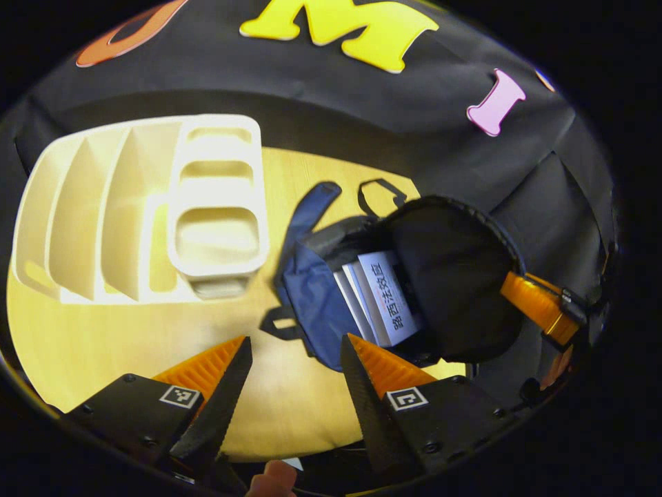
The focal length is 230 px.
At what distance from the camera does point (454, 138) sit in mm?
481

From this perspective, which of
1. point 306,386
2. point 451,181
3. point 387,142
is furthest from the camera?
point 451,181

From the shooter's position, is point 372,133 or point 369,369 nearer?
point 369,369

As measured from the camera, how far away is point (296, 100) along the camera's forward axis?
0.330 meters

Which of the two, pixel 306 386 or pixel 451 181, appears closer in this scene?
pixel 306 386

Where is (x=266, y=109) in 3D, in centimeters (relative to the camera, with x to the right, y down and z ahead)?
(-11.4, -31.0, 33.3)

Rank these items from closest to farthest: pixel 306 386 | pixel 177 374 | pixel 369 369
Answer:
pixel 177 374 → pixel 369 369 → pixel 306 386

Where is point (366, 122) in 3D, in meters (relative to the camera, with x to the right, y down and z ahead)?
(0.089, -0.315, 0.409)

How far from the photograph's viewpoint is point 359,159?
54.3 cm

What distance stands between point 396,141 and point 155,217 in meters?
0.569

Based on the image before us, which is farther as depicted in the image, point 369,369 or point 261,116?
point 261,116

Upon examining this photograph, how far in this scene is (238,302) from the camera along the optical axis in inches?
11.49

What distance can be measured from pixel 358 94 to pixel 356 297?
0.431 meters

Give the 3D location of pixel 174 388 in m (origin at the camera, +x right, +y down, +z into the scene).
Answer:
(-0.059, 0.064, 0.052)

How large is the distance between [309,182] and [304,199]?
0.067 meters

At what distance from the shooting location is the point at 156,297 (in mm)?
231

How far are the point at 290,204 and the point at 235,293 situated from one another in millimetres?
223

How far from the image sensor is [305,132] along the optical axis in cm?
41.9

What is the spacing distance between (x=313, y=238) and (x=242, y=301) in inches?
5.96

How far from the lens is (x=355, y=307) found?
329mm

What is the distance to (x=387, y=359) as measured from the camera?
4.15 inches

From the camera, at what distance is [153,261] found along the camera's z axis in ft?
0.816

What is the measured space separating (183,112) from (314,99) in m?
0.261
